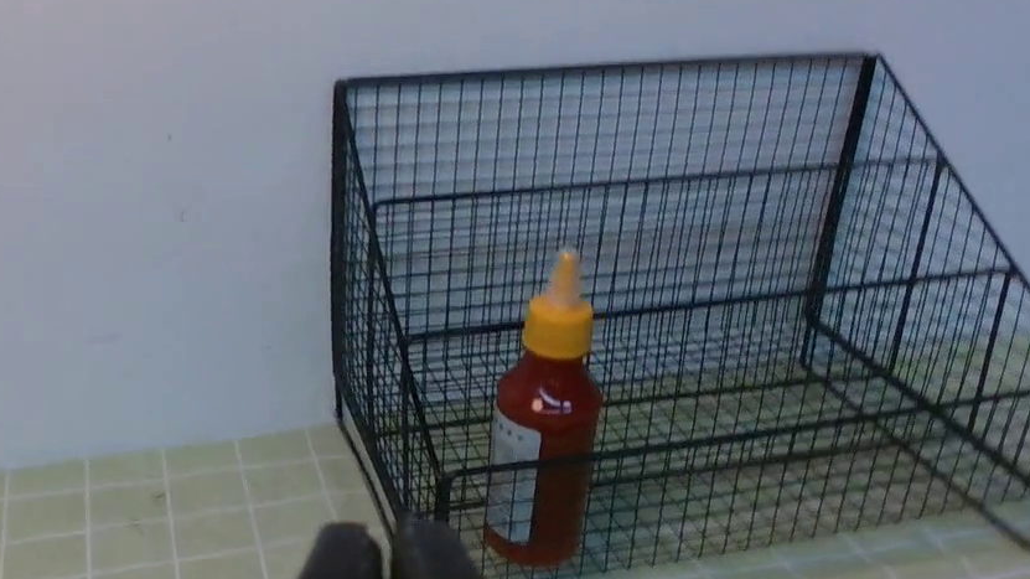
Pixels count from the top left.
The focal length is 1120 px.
Q1. I'm wondering whether the bottle at <550, 399> is less wide than 7.3 centimeters.
A) Yes
B) No
A1. A

